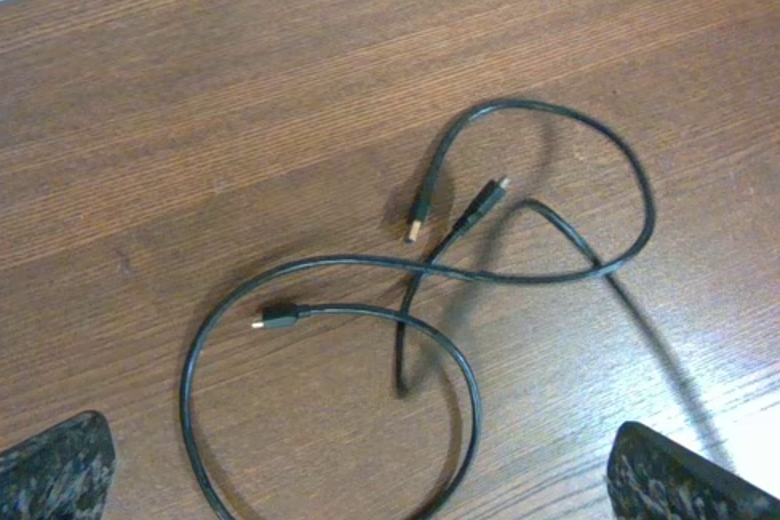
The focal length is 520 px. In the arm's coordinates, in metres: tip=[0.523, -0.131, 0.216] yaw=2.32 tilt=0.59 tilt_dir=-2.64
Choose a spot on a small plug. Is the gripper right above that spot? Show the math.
Small plug: pixel (280, 316)
Going straight down, the gripper lands at: (312, 356)
Gap right in the image ≈ -0.019 m
Gap up in the image ≈ 0.025 m
Image right, in the arm's axes = (cos(yaw), sin(yaw)) = (cos(2.32), sin(2.32)) = (-0.681, 0.732)
Image up, in the arm's axes = (-sin(yaw), cos(yaw)) = (-0.732, -0.681)
Move = gap right × image right + gap up × image up = -0.019 × (-0.681, 0.732) + 0.025 × (-0.732, -0.681) = (-0.005, -0.031) m
Target = tip + move = (0.523, -0.131) + (-0.005, -0.031) = (0.518, -0.162) m
Distance to move = √((-0.005)² + (-0.031)²) = 0.031 m
Lined up (within 0.02 m)? 0.031 ≥ 0.02, so no
